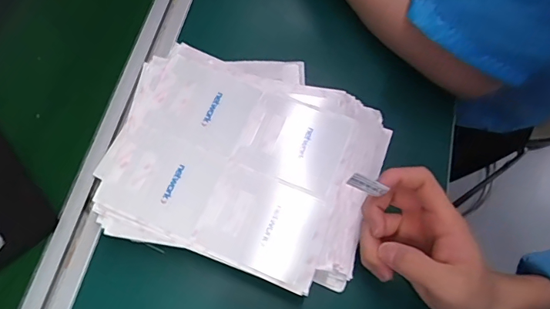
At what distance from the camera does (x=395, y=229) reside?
0.37 m

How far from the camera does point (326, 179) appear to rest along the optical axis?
1.269 ft

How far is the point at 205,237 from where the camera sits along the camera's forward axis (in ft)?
1.19

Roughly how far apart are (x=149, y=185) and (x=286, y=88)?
0.15m

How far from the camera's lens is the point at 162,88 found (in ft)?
1.36

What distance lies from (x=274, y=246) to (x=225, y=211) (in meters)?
0.05

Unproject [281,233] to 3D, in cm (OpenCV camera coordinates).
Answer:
(0.5, 6.5, 36.9)

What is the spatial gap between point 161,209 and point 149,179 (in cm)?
2.9

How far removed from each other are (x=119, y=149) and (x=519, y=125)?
1.822 ft

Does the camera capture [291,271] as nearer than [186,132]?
Yes

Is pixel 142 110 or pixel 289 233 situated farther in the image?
pixel 142 110

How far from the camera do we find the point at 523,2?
1.142ft

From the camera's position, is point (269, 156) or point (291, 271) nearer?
point (291, 271)

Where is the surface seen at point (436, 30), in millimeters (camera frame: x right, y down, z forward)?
(135, -104, 383)

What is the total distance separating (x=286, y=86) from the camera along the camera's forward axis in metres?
0.42

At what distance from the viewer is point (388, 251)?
344 mm

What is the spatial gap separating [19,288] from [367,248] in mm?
315

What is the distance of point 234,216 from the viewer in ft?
1.22

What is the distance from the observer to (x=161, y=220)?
367 millimetres

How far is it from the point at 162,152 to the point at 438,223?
0.23 meters

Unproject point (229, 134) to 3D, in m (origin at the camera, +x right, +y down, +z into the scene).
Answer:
(-0.041, -0.018, 0.403)
